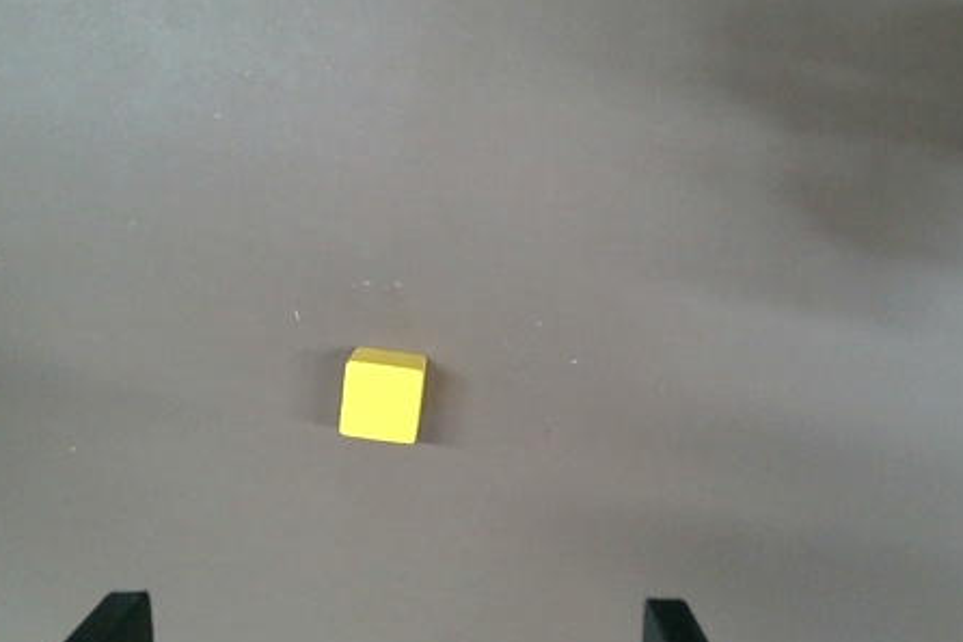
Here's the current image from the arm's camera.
gripper aperture needed for the block?
Options: 5.3 cm | 3.4 cm

5.3 cm

